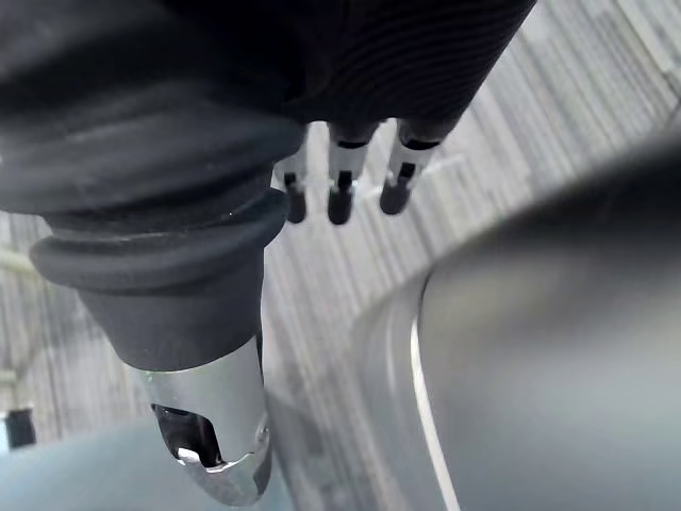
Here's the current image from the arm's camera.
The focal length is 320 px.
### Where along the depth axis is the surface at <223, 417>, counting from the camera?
Its depth is about 0.071 meters.

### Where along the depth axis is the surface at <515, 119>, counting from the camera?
Its depth is about 0.577 meters.

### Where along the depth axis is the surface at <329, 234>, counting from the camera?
Its depth is about 0.608 meters.

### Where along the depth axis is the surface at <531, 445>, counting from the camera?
Its depth is about 0.110 meters.

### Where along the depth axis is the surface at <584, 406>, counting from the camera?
Its depth is about 0.101 meters.

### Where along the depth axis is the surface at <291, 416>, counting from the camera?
Its depth is about 0.559 meters.

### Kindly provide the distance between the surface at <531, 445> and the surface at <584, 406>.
Close to 0.022 meters.

